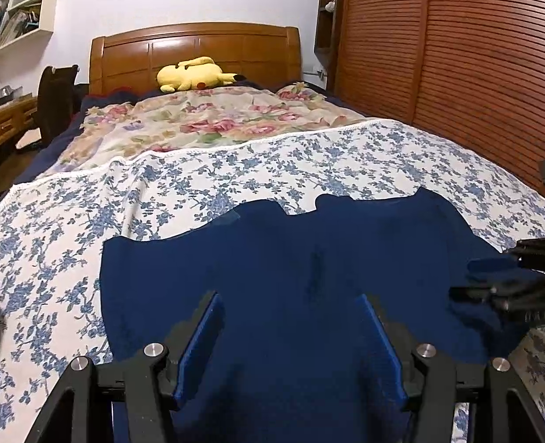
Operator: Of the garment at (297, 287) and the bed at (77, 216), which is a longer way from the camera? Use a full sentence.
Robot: Comparing how far the garment at (297, 287) and the bed at (77, 216) are from the camera, the farther is the bed.
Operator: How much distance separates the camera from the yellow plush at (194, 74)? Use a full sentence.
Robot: The yellow plush at (194, 74) appears at a camera distance of 1259 mm.
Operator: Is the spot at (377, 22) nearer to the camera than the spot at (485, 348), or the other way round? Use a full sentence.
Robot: Of the spot at (485, 348) and the spot at (377, 22), the camera is closer to the spot at (485, 348).
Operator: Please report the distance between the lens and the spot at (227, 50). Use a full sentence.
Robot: From where the picture was taken, the spot at (227, 50) is about 1392 mm away.
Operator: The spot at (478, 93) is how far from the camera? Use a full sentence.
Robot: Measured from the camera, the spot at (478, 93) is 634 mm away.
